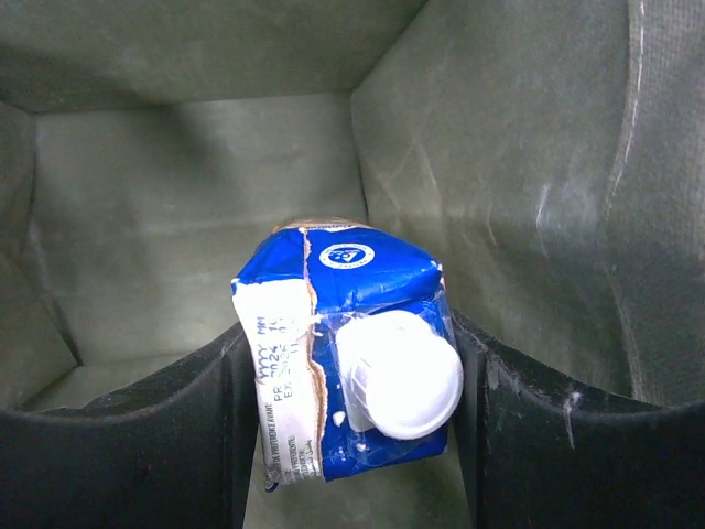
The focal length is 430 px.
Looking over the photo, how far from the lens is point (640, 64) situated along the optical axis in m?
0.088

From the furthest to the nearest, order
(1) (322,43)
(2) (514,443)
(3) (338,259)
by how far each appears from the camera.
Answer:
(1) (322,43) → (3) (338,259) → (2) (514,443)

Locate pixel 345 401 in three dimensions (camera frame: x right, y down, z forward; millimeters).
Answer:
(-4, 32, 105)

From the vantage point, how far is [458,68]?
0.563 ft

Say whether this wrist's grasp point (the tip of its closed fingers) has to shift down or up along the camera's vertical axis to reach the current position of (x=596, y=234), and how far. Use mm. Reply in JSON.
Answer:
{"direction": "up", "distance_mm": 25}

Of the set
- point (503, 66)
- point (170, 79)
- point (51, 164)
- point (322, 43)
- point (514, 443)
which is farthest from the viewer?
point (51, 164)

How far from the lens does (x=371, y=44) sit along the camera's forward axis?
0.234 m

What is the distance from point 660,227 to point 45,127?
35.2 centimetres

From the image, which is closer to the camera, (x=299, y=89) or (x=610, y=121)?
(x=610, y=121)

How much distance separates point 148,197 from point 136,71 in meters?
0.099

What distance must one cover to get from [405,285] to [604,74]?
0.067 metres

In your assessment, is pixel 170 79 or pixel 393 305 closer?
pixel 393 305

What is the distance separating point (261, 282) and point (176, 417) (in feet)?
0.136

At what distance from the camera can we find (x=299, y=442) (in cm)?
10.5

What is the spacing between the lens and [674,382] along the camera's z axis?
0.092 meters

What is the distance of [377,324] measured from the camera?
0.104 meters

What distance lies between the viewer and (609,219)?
0.328ft

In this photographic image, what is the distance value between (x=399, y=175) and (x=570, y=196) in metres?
0.141

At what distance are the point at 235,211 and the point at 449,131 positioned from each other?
0.192 metres

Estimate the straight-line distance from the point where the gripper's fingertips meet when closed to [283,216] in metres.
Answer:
0.202

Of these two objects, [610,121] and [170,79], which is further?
[170,79]

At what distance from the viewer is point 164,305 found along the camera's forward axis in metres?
0.324

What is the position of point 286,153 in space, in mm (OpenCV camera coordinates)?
(-55, -88, 328)

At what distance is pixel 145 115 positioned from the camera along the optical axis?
11.86 inches

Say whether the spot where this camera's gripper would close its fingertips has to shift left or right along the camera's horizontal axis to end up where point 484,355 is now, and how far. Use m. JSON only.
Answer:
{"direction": "right", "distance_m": 0.030}

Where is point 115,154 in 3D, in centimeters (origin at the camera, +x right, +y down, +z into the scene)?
(-17.2, -8.1, 30.1)

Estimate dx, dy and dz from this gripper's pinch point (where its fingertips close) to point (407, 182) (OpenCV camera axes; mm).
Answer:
(27, -64, 90)
